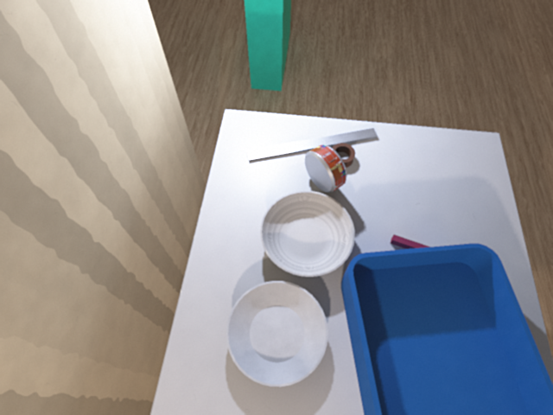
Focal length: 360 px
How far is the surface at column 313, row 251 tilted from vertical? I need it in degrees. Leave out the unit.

90

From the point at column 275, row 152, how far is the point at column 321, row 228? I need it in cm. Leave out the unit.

18.6

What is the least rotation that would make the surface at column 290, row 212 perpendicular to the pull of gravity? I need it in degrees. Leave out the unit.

35

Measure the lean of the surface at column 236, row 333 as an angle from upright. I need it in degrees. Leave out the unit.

52

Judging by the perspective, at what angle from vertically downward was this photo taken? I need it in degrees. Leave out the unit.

29

